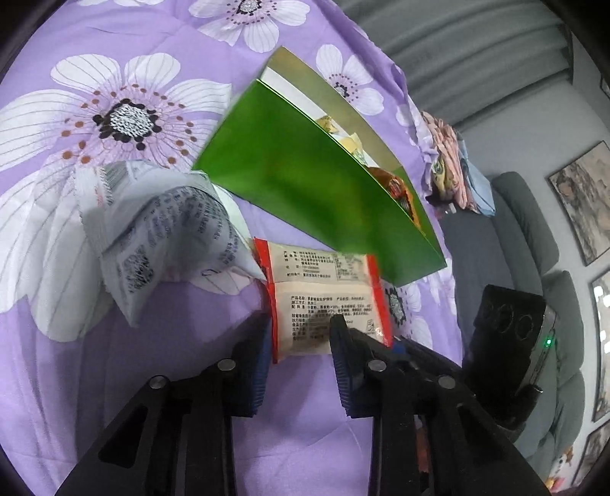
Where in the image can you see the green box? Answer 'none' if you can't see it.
column 305, row 183

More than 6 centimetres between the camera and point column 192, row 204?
Yes

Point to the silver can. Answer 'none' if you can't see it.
none

